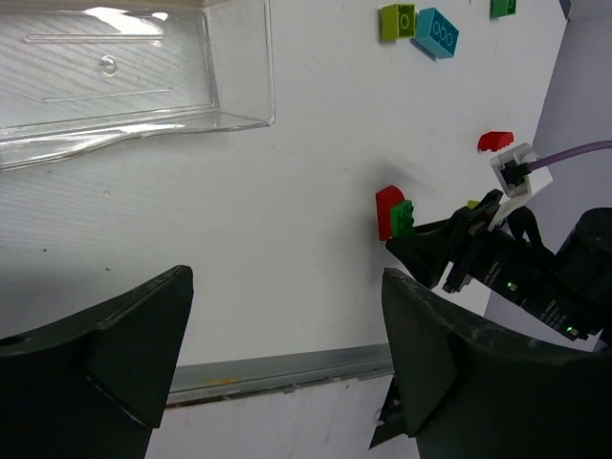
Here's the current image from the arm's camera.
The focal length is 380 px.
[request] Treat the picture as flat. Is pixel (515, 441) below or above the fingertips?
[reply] Below.
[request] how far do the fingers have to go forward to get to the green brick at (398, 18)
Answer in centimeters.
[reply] About 32 centimetres.
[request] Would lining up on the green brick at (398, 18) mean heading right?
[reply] Yes.
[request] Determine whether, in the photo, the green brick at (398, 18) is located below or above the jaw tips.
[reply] Above.
